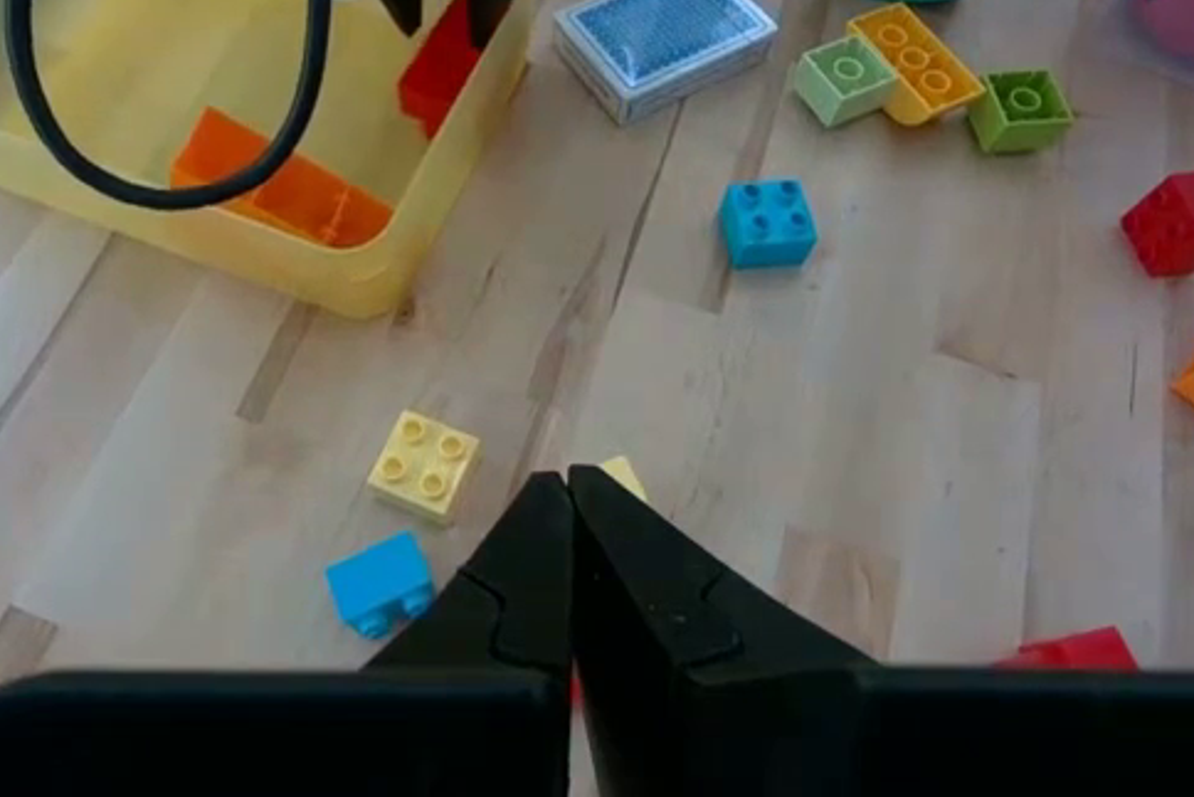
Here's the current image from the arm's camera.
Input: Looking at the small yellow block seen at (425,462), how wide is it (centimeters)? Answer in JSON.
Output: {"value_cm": 3.2}
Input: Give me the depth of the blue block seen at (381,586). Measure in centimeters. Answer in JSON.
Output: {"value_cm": 26.4}
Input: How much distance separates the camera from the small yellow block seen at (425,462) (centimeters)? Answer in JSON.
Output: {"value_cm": 29.5}
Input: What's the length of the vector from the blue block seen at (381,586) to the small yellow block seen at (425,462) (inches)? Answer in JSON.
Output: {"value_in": 2.0}
